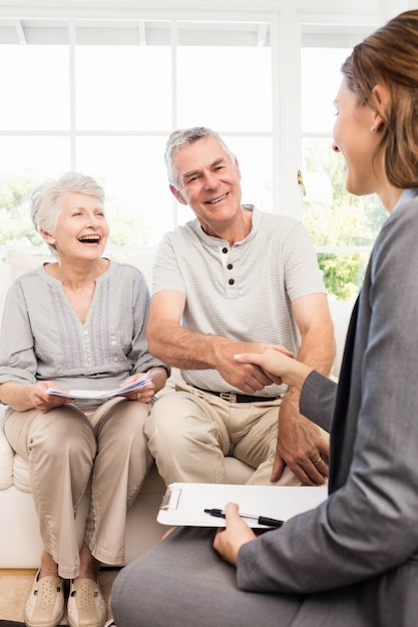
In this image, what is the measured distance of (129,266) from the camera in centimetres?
228

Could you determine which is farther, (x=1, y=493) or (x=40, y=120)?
(x=40, y=120)

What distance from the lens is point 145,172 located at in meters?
3.58

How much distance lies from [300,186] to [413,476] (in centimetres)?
297

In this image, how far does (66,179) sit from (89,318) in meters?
0.48

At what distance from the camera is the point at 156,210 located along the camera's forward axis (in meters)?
3.59

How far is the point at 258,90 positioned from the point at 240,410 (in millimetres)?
2275

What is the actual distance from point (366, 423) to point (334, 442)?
0.43 feet

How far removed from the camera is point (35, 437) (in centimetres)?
185

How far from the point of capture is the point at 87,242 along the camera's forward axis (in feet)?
7.15

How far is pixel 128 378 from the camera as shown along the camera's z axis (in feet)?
6.80

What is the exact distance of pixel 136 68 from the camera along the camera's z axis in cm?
361

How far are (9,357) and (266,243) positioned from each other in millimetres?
866

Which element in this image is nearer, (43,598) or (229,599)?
(229,599)

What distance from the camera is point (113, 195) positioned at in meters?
3.61

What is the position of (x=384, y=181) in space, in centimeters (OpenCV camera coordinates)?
(27, -20, 102)

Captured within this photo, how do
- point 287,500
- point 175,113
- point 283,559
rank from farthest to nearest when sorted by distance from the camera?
point 175,113 > point 287,500 > point 283,559

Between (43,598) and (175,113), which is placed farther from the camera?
(175,113)

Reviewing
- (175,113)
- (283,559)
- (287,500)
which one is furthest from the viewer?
(175,113)

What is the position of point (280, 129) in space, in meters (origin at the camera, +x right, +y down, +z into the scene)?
(0.38, -0.99, 3.59)

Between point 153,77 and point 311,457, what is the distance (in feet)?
8.55

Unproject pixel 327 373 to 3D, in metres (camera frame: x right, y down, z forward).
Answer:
(0.32, 0.16, 1.83)

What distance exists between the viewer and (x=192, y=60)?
3602mm
